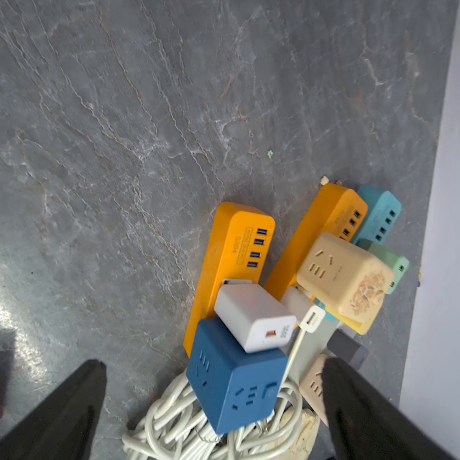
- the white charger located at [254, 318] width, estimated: 4.8 cm.
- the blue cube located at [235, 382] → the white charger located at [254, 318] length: 4.5 cm.
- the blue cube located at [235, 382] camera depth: 19.0 cm.
